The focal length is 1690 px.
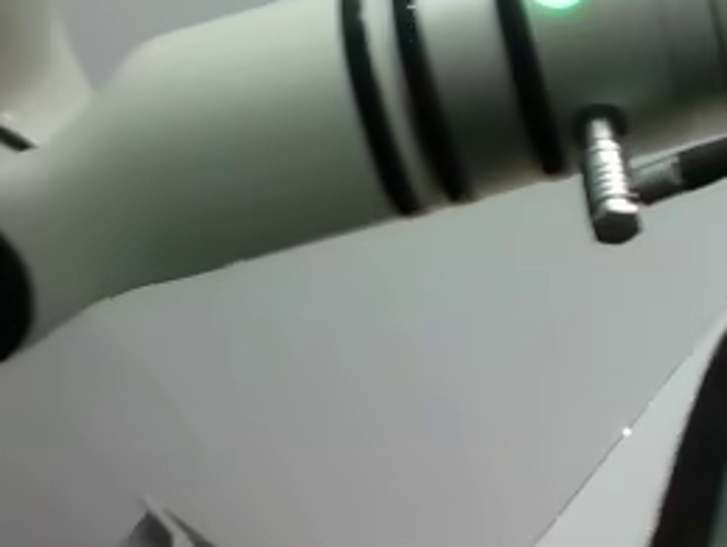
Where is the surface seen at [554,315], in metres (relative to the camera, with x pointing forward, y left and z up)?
(0.867, -0.098, -0.022)

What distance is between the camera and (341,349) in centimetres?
81.6

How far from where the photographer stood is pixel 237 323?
788 millimetres

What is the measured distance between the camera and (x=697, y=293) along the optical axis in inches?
35.62

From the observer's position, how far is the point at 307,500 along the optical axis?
828mm

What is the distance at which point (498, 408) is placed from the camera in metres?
0.87

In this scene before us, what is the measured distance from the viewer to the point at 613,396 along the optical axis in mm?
897

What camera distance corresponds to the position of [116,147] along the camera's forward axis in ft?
1.31

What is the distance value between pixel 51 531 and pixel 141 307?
0.354 ft

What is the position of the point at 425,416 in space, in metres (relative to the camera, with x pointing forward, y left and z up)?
(0.847, -0.031, -0.071)

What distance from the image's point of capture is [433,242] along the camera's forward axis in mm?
825

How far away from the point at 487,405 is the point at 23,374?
240mm

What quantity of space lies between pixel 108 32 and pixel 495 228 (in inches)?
8.73

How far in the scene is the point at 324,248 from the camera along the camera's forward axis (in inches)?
31.44

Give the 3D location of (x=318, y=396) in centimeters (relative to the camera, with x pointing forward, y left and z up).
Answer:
(81.7, 2.1, -5.9)
